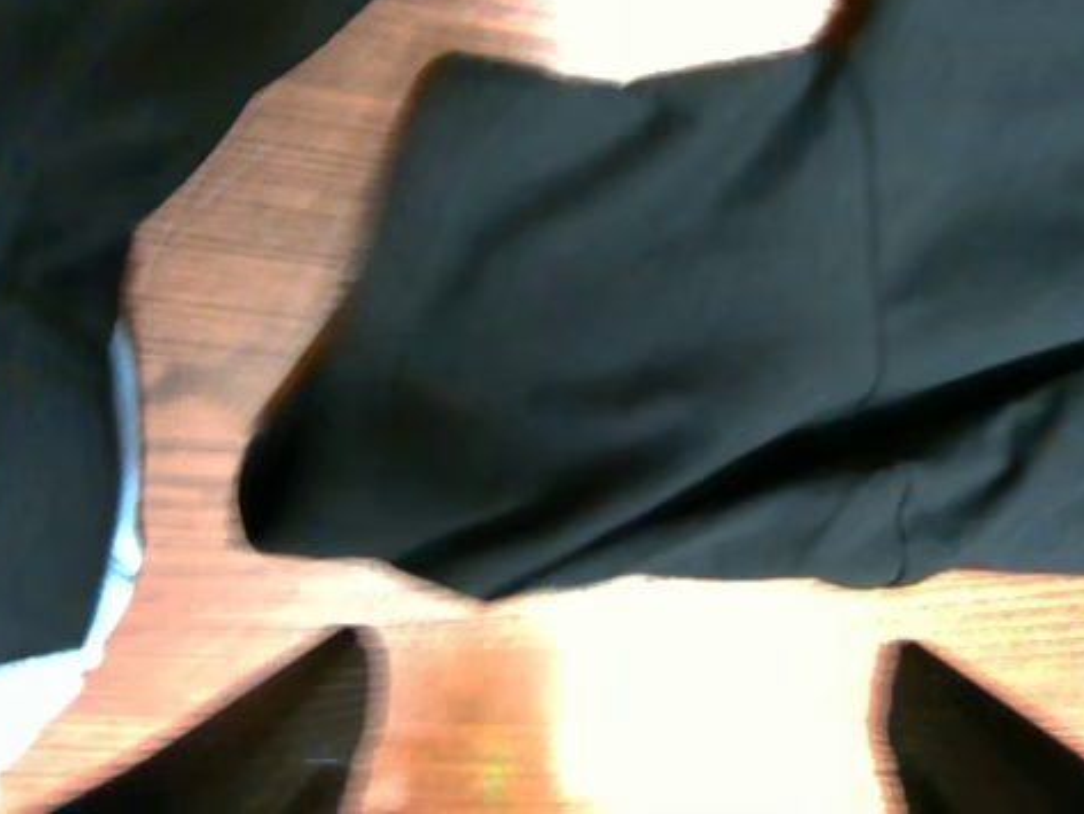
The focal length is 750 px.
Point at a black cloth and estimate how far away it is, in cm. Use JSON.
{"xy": [867, 312], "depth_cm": 18.1}
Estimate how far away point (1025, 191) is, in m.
0.173
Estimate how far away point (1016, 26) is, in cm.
15.6
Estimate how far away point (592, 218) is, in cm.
16.3
